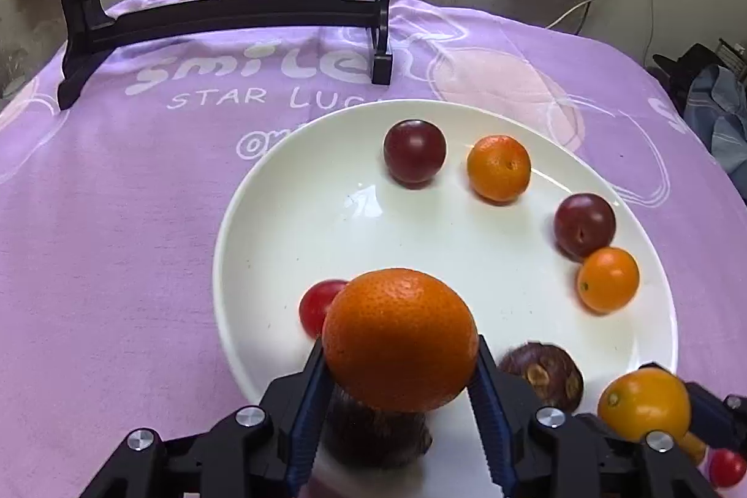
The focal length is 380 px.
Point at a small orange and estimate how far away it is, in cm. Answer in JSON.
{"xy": [497, 163], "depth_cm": 22.1}
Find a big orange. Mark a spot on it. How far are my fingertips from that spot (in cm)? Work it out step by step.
Where the fingertips would meet: pixel (398, 351), depth ≈ 13.1 cm
Big orange: pixel (399, 337), depth ≈ 9.2 cm
Ahead = object depth - fingertip depth = 9.2 - 13.1 = -3.9 cm
Right of the fingertips ≈ 0.0 cm
Down from the fingertips ≈ -1.4 cm
Straight-line distance = √(ahead² + right² + down²) = √((-3.9)² + 0.0² + (-1.4)²) = 4.1 cm
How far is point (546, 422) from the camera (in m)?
0.073
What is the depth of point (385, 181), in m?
0.234
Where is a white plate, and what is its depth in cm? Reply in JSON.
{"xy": [320, 211], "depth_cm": 21.0}
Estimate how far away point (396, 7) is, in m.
0.414
